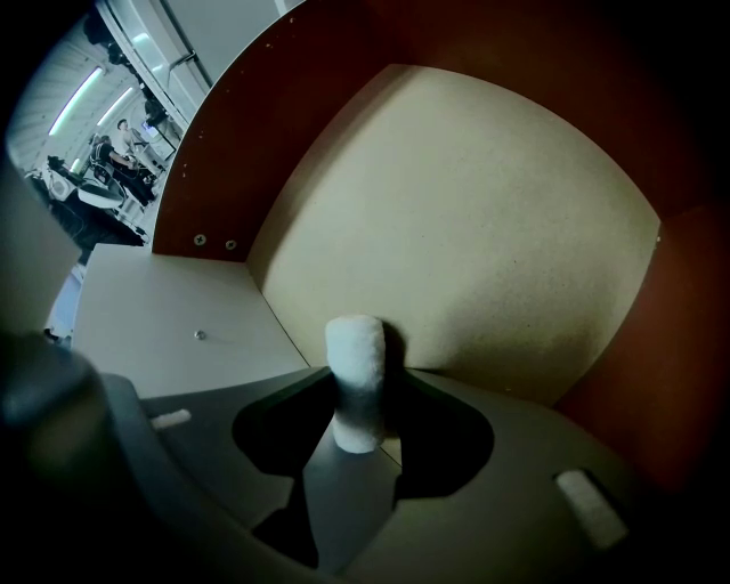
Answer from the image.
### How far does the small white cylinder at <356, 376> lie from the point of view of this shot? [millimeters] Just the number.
91

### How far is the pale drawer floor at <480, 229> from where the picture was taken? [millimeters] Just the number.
81

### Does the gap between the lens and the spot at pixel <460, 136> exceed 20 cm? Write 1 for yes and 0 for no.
0

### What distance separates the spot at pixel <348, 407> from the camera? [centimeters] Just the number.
9.1

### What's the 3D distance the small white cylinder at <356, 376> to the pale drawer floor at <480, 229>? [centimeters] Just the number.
10.8

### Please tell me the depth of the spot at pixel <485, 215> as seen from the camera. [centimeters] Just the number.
8.0

